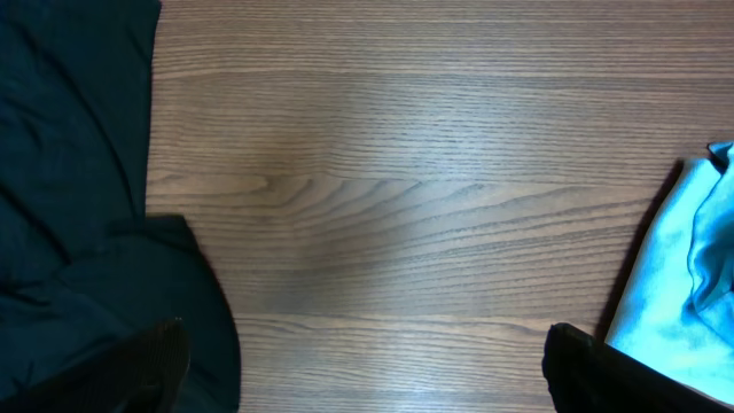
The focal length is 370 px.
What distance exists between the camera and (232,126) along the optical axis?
0.32m

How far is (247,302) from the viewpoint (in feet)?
1.09

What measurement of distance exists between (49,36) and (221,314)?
269 mm

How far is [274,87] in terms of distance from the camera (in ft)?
1.03

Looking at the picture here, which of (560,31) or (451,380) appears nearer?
(560,31)

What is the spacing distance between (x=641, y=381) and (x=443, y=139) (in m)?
0.27

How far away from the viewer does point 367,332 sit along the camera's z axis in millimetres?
335

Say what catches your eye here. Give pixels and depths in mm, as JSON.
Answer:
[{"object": "blue shirt", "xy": [688, 288], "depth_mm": 316}, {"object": "black garment", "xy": [69, 172], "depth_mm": 309}]

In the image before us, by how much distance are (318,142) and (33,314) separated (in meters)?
0.28

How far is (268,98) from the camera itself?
31.5 centimetres

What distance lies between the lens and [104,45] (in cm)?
30.3

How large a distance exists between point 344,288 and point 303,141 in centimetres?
13.3

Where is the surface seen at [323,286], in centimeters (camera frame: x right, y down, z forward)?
(-4.0, 7.0, 33.1)

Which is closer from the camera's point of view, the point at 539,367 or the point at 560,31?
the point at 560,31

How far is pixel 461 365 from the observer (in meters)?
0.34

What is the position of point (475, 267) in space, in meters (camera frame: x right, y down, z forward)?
(0.094, 0.053, 0.329)

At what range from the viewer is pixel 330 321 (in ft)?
1.10
